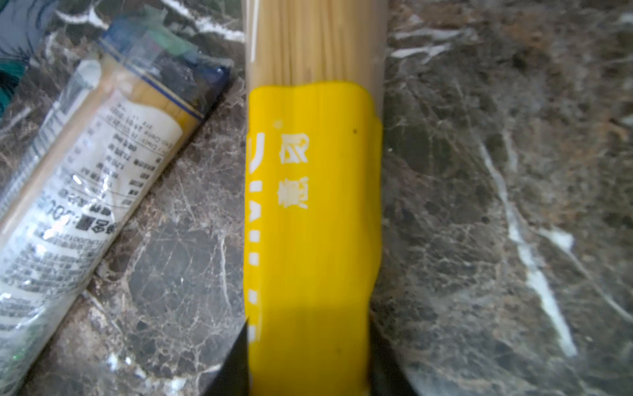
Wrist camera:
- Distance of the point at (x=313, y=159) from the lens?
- 2.9 inches or so.
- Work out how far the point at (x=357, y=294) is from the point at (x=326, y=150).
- The distance is about 1.8 inches.
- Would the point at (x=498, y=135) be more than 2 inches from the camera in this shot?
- Yes.
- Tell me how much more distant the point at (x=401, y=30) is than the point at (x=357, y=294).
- 1.7 inches, approximately.
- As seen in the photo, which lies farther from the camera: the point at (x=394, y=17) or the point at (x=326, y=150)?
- The point at (x=394, y=17) is the farther one.
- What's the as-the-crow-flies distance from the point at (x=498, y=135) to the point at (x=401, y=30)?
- Around 2.7 inches.
